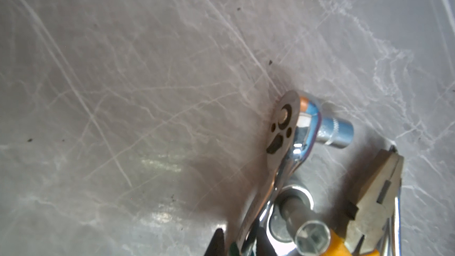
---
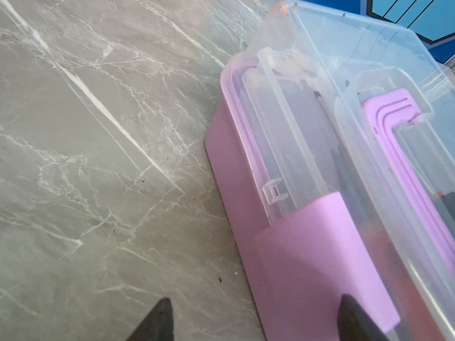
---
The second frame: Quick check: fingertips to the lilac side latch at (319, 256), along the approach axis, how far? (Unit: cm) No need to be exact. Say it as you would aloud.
Two centimetres.
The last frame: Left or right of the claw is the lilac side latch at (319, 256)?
Right.
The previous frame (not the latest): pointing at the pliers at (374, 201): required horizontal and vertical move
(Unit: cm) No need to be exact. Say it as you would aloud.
Right by eight centimetres, then up by one centimetre.
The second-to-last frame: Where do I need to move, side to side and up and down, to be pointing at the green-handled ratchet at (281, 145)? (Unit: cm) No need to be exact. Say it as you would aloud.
Right by two centimetres, then up by four centimetres.
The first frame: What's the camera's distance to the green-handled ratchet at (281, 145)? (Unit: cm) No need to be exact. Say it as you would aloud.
Nine centimetres.
